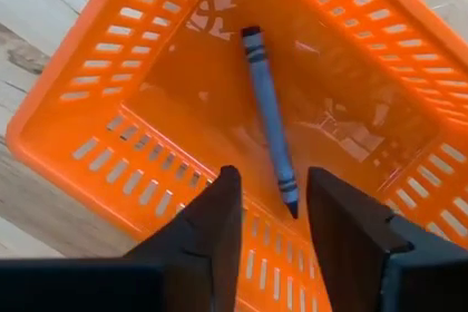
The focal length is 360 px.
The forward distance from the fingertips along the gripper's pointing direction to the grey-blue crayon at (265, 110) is 5 cm.
